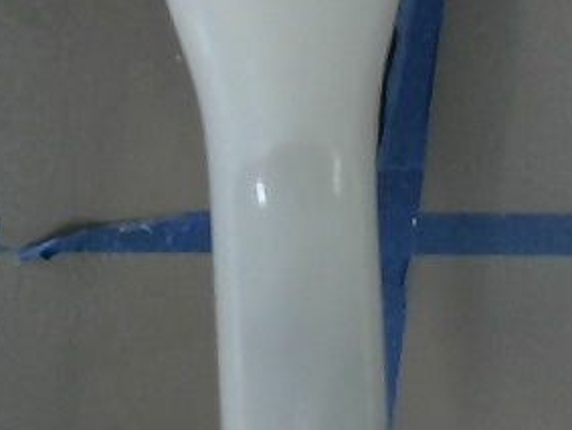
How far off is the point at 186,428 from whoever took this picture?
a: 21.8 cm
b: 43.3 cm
a: 21.8 cm

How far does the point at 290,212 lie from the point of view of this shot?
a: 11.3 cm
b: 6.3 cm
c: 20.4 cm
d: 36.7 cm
a: 11.3 cm

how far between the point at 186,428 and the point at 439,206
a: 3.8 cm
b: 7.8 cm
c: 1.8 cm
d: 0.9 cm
b: 7.8 cm

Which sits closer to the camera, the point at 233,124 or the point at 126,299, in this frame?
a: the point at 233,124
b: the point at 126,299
a: the point at 233,124

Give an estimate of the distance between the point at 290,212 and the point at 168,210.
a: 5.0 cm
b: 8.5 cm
b: 8.5 cm

